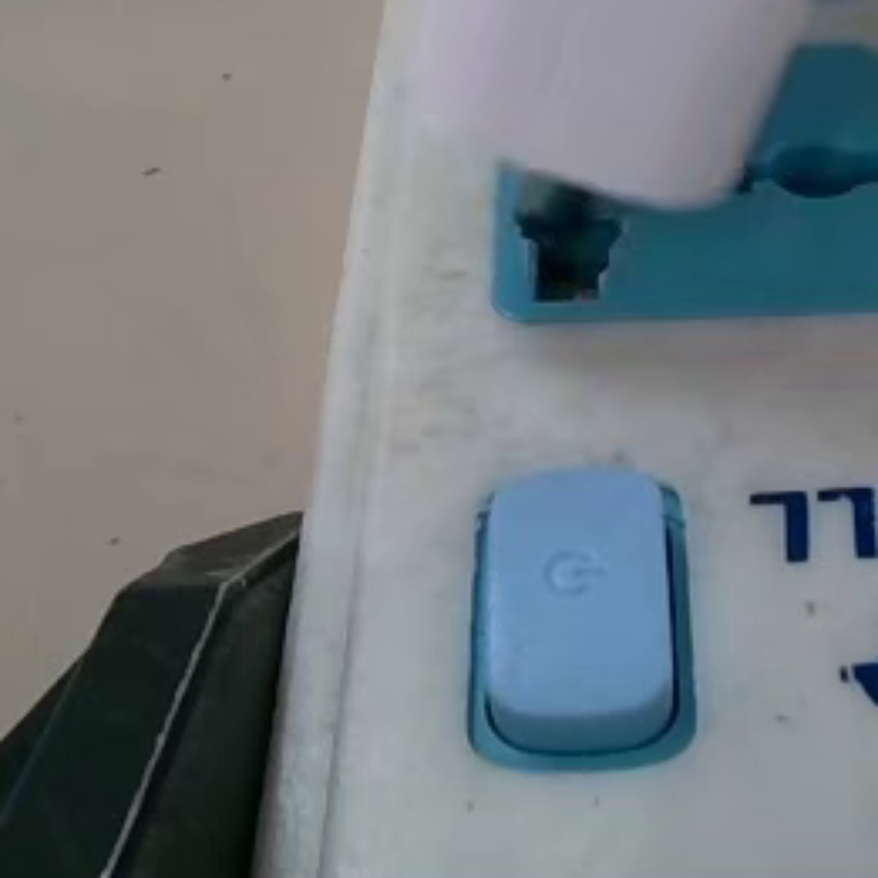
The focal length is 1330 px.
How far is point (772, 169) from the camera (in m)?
0.10
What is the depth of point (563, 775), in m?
0.07
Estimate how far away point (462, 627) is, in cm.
7.7
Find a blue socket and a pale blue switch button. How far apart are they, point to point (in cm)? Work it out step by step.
Blue socket: at (724, 227), depth ≈ 9.7 cm
Pale blue switch button: at (573, 613), depth ≈ 7.5 cm
Difference across the image ≈ 2.7 cm
Depth difference = 9.7 - 7.5 = 2.2 cm
Total distance = sqrt(difference across the image^2 + depth difference^2) = sqrt(2.7^2 + 2.2^2) = 3.5 cm
